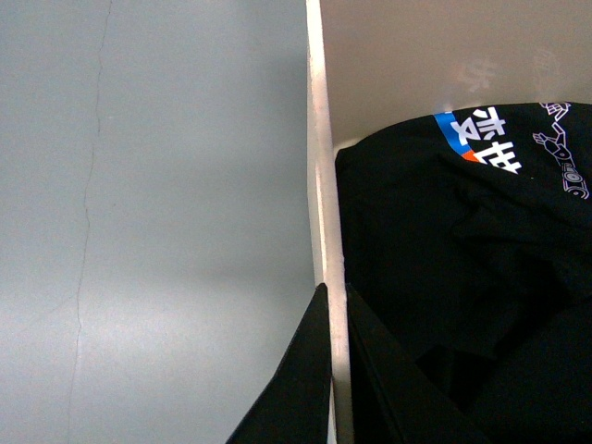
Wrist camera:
**Question:** Report the depth value at the spot at pixel (427,240). Measure in centimetres.
**Answer:** 25.2 centimeters.

**Question:** Give the depth of the spot at pixel (566,206) relative to the camera. Measure in centimetres.
**Answer:** That's 24.5 centimeters.

**Question:** Checking: how far is the spot at pixel (273,69) from the spot at pixel (566,206)? Measure in centimetres.
**Answer:** Roughly 23.5 centimeters.

**Question:** Distance, the spot at pixel (496,134) to the spot at pixel (153,63)? Measure in centimetres.
**Answer:** It's about 27.0 centimeters.

**Question:** What's the z-distance of the spot at pixel (301,388) from the camera? Measure in centimetres.
**Answer:** 6.4 centimeters from the camera.

